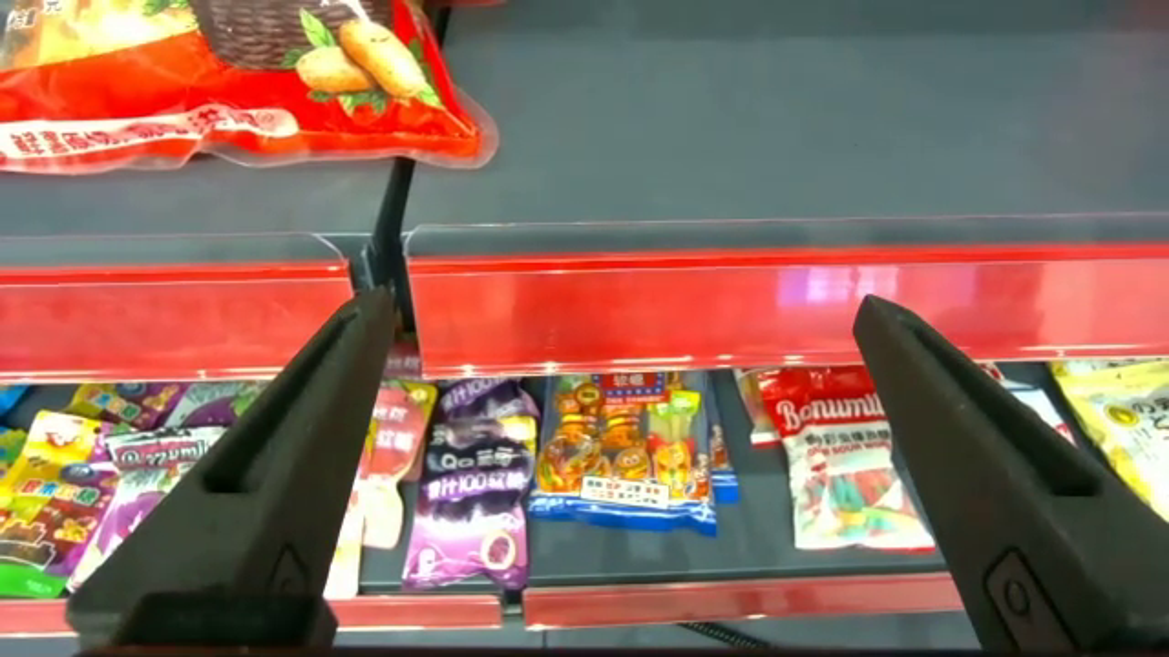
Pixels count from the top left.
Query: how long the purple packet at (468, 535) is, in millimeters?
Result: 132
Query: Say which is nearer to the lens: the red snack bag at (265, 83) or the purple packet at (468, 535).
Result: red snack bag
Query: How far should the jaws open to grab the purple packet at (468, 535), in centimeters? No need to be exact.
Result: 9
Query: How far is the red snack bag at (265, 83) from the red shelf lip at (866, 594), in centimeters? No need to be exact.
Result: 52
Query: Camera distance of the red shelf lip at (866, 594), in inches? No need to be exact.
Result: 19
